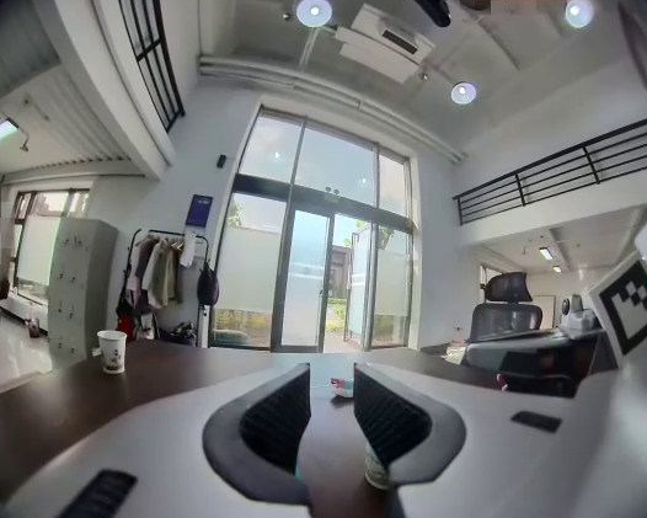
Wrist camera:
Point (450,348) is how far from the camera, in metres?
=> 2.65 m
Quick one: point (191,294) nearer the lens than point (299,259)? True or false?
=> true
What depth does the camera see point (450,279) at, in metres?
=> 3.30 m
What is the distance between the camera and point (182,124), in metres?
=> 2.26 m
Please report the distance between the lens and point (442,191). [metres]
=> 3.63 m
Where along the depth axis is point (375,187), counting from the camera, in metres?
=> 3.44 m
